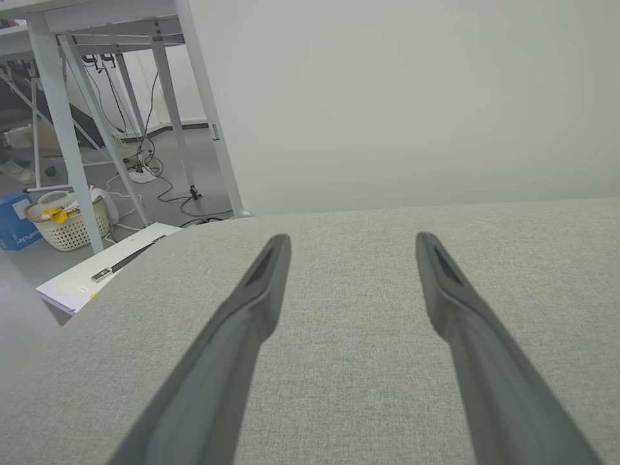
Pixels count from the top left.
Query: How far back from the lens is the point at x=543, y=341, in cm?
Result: Around 21 cm
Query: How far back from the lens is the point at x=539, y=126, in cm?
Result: Around 51 cm
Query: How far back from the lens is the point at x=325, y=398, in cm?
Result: Around 21 cm
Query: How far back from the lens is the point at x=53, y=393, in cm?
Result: Around 26 cm
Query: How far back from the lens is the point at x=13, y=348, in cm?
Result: Around 88 cm
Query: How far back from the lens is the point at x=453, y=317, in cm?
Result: Around 8 cm
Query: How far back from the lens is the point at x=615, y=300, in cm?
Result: Around 23 cm
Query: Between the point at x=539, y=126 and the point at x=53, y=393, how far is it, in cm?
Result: Around 73 cm
